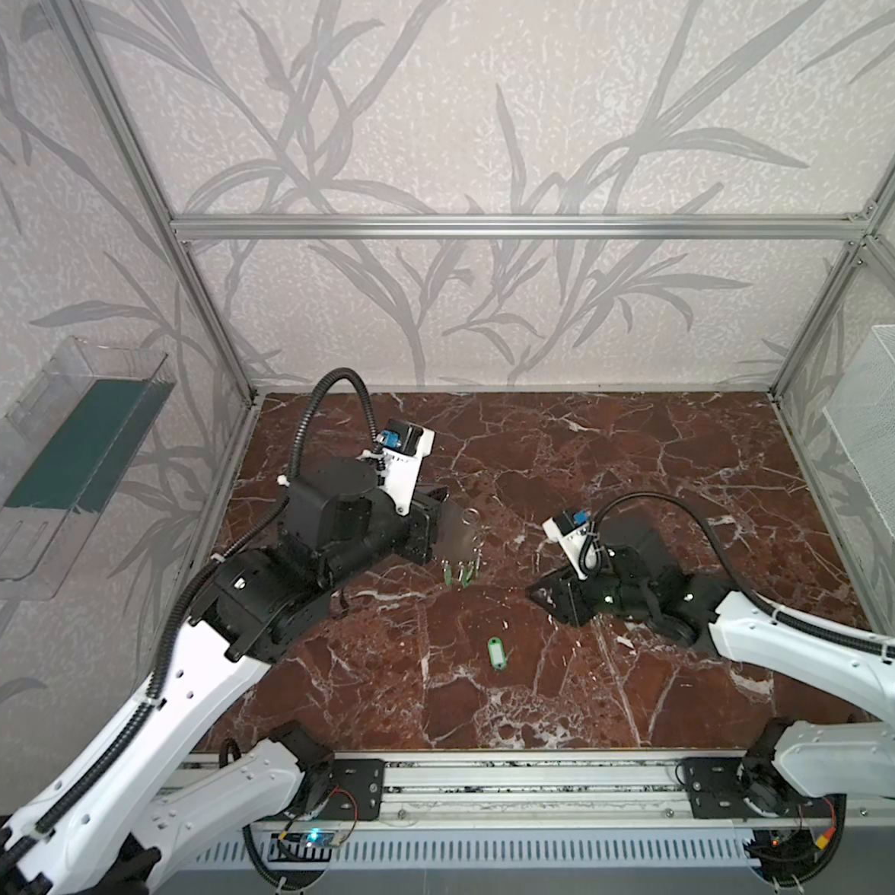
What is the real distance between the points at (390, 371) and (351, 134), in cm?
49.3
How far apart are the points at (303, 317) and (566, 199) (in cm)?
56.7
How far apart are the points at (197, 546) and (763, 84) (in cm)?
121.7
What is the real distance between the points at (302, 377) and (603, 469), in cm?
69.7
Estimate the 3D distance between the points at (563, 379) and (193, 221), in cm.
77.8
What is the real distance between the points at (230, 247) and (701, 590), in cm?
95.7
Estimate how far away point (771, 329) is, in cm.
117.6
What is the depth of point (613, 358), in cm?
124.0
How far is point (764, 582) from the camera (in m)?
0.955
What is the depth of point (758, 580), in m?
0.956
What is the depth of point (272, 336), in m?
1.174
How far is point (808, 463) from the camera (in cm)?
117.8
